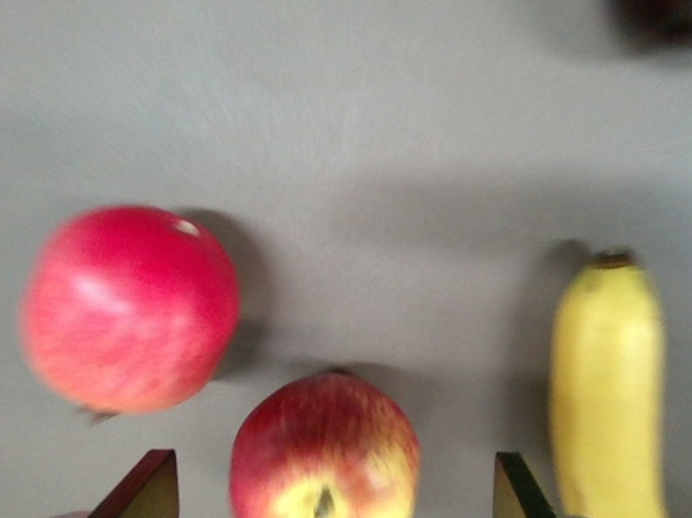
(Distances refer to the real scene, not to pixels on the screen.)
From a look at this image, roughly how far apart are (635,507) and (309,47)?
0.718 ft

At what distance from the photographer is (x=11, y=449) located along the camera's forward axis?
10.64 inches

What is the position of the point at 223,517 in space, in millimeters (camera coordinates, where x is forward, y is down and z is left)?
(260, 127, 60)

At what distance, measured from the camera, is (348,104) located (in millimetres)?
221

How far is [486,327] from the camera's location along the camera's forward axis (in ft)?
0.746

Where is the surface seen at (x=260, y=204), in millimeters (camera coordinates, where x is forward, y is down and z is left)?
(232, -23, 36)

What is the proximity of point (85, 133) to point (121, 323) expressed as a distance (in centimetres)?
10.5

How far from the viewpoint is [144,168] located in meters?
0.237

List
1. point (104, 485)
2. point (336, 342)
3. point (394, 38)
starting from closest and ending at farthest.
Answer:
point (394, 38) < point (336, 342) < point (104, 485)

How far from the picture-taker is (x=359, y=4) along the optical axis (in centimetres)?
21.4

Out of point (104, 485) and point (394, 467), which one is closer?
point (394, 467)

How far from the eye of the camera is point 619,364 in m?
0.188

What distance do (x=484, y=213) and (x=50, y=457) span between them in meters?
0.240

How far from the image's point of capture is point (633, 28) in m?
0.199

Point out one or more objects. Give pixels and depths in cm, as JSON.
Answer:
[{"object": "banana", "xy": [608, 412], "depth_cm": 19.0}, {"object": "apple", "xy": [325, 474], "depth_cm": 17.9}, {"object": "red pomegranate", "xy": [131, 305], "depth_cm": 17.7}]

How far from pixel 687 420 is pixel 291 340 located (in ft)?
0.575

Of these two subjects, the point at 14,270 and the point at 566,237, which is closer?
the point at 566,237

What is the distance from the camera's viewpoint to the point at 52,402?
263 millimetres
